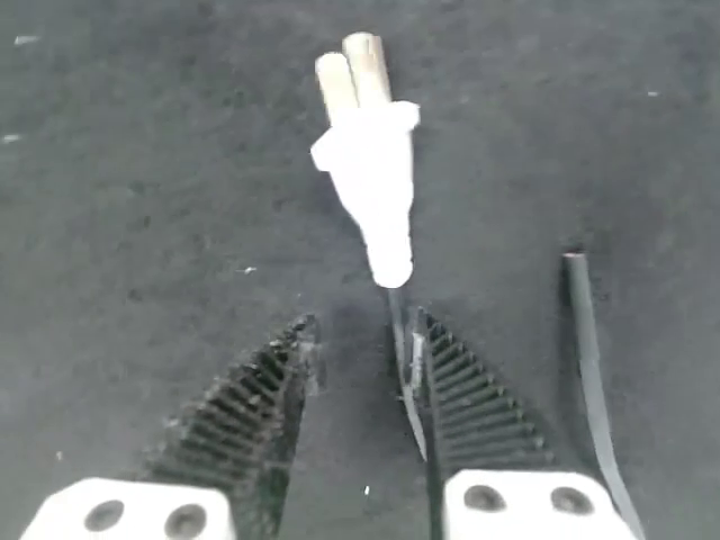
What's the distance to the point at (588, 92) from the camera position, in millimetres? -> Looks like 118 mm.
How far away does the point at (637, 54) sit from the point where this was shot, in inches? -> Around 4.6 in.
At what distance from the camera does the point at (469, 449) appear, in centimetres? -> Maybe 8.8 cm.
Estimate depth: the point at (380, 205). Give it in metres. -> The camera is 0.121 m from the point at (380, 205).
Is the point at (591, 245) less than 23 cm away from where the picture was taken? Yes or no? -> Yes.
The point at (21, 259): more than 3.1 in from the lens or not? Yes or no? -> Yes.
